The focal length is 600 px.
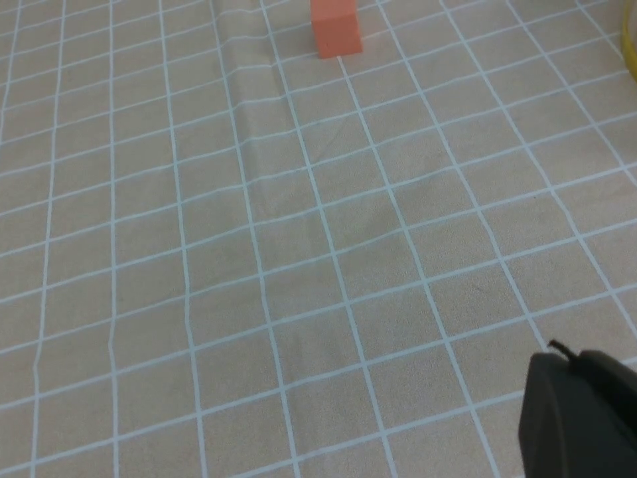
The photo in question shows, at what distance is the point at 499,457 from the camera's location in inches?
11.56

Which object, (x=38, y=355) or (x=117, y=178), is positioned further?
(x=117, y=178)

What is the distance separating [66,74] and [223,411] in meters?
0.361

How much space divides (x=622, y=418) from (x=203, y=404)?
28.0 cm

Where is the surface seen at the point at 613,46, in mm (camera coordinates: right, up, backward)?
(217, 142, -439)

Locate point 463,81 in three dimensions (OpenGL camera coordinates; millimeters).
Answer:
(108, 117, -446)

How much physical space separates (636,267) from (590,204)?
0.162 feet

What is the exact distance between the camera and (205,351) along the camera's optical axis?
0.358 meters

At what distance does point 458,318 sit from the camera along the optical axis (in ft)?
1.113

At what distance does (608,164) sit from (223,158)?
0.264 meters

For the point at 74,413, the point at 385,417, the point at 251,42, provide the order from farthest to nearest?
the point at 251,42 → the point at 74,413 → the point at 385,417

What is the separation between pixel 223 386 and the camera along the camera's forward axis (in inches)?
13.50

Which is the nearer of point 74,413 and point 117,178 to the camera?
point 74,413

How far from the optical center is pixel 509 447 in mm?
295

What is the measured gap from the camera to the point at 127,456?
1.083ft

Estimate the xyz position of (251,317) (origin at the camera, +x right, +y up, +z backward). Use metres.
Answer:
(-0.041, -0.048, -0.365)

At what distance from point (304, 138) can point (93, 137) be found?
174 millimetres

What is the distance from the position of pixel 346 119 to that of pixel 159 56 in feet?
0.638

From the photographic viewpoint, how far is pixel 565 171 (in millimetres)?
383

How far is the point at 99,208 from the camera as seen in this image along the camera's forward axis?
1.447 ft

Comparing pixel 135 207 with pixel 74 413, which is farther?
pixel 135 207

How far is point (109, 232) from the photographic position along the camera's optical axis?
426mm

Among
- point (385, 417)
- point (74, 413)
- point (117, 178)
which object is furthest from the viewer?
point (117, 178)
